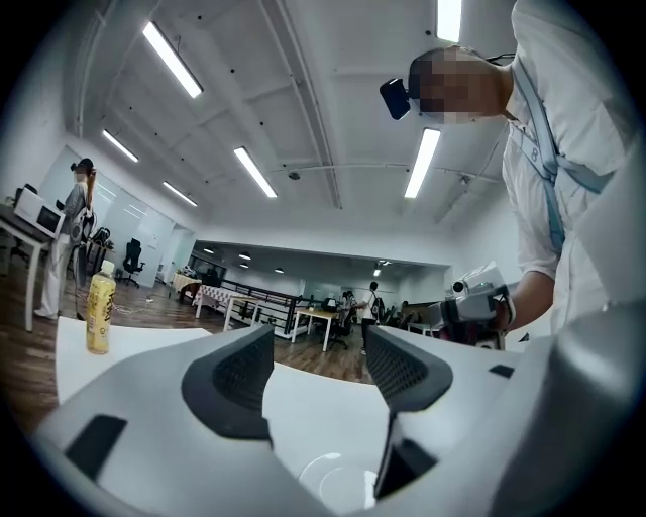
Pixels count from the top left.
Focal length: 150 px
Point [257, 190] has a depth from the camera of 3.76 meters.
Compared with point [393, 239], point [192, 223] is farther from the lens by 1.05 meters.
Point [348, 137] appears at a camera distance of 2.03 meters.
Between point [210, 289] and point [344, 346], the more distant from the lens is point [344, 346].
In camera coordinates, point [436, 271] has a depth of 3.69 meters.
